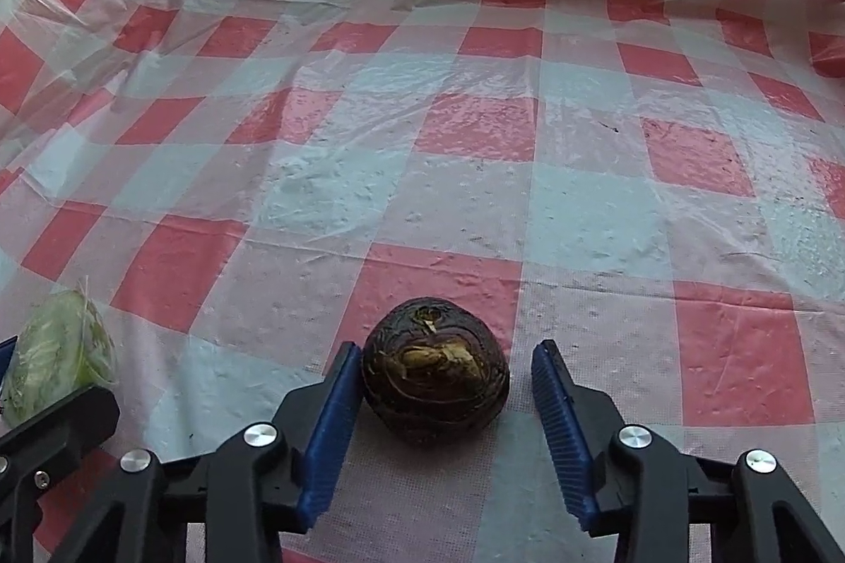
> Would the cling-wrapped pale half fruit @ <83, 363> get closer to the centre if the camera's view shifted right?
No
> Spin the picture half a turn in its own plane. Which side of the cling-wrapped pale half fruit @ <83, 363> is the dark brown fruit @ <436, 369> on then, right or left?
Left
